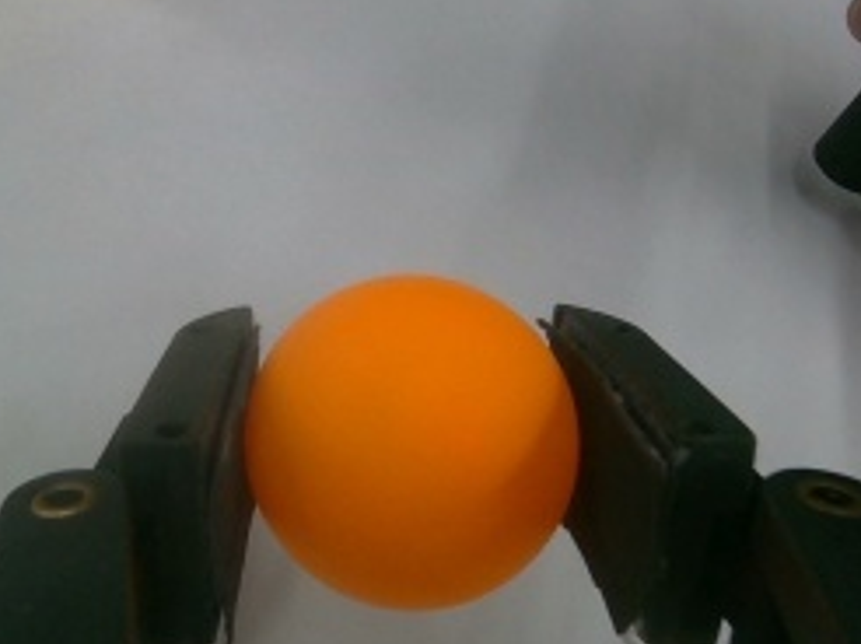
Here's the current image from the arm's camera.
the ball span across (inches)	1.4
